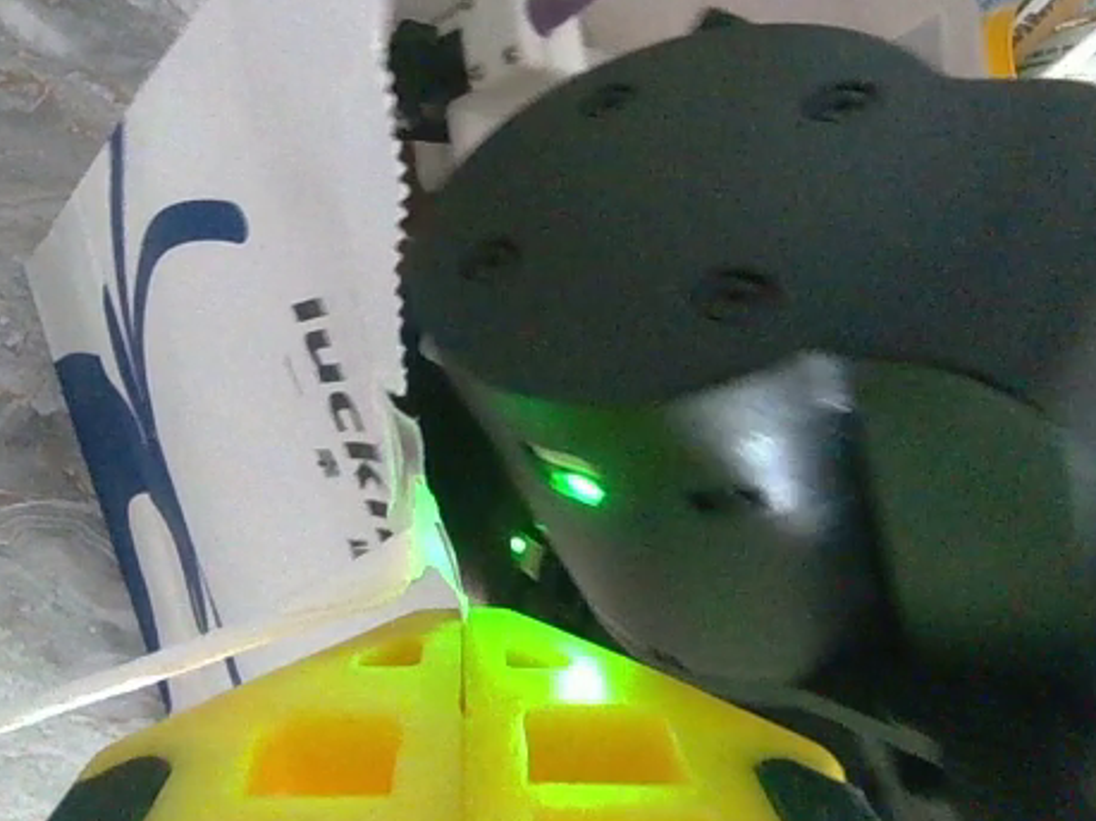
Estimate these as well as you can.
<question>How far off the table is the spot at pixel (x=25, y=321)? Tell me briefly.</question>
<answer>It's 0.000 m up.</answer>
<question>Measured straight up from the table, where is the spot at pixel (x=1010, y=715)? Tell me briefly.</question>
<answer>It's 0.309 m up.</answer>
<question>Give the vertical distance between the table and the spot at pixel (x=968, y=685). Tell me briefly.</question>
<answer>It's 0.305 m up.</answer>
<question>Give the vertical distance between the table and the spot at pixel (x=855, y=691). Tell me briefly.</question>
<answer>Its height is 0.295 m.</answer>
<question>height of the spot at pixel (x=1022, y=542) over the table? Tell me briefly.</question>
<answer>It's 0.320 m up.</answer>
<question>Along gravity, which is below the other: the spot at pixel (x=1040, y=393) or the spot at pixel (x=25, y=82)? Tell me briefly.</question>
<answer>The spot at pixel (x=25, y=82) is lower.</answer>
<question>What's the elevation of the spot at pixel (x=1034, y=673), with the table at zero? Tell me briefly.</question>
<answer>Its height is 0.313 m.</answer>
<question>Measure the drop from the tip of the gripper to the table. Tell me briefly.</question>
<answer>The drop is 0.280 m.</answer>
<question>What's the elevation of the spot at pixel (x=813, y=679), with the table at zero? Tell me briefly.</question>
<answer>Its height is 0.292 m.</answer>
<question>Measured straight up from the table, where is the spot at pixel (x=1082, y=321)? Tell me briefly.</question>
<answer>It's 0.330 m up.</answer>
